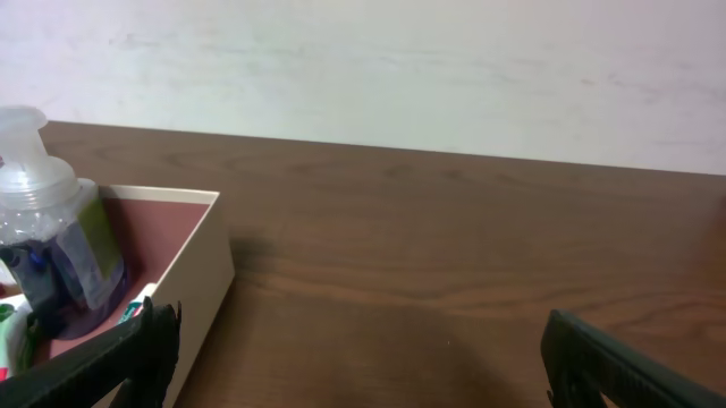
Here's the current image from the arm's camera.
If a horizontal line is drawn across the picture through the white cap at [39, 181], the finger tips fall below it.
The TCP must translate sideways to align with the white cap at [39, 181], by 21 cm left.
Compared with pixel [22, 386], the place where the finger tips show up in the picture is higher.
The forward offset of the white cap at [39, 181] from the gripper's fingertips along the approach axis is 15 cm.
